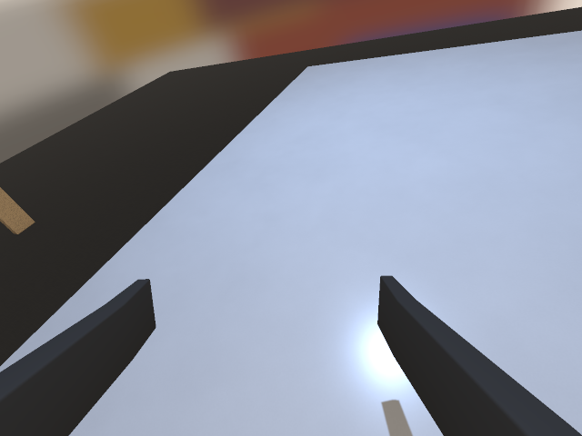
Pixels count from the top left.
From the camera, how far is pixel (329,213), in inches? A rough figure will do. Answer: Looks like 10 in.
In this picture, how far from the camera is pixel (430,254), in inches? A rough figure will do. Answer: About 8 in.
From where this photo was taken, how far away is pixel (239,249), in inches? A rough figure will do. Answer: The camera is 9 in from pixel (239,249).
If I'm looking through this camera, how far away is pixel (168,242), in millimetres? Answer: About 263 mm.
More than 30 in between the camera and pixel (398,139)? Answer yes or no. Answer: no
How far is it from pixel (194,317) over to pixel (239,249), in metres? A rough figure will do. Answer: 0.06 m or so.
